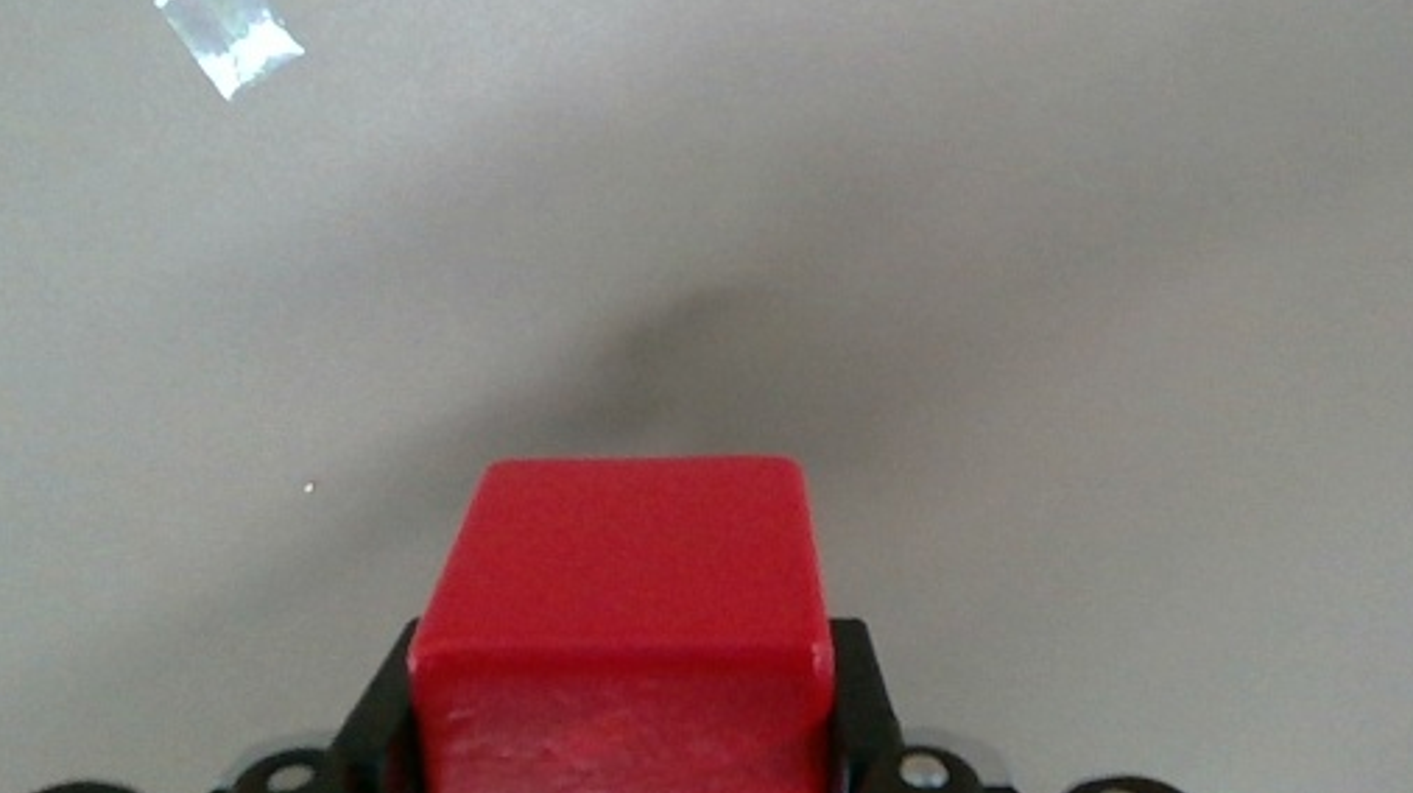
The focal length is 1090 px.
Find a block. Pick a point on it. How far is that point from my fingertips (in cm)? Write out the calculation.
Where the fingertips would meet: at (633, 675), depth ≈ 16.4 cm
Block: at (621, 657), depth ≈ 12.6 cm
Forward = object depth - fingertip depth = 12.6 - 16.4 = -3.8 cm
Right of the fingertips ≈ 0.1 cm
Down from the fingertips ≈ -1.7 cm
Straight-line distance = sqrt(forward^2 + right^2 + down^2) = sqrt((-3.8)^2 + 0.1^2 + (-1.7)^2) = 4.2 cm
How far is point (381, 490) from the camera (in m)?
0.303
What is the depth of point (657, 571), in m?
0.139
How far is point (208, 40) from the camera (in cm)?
27.4
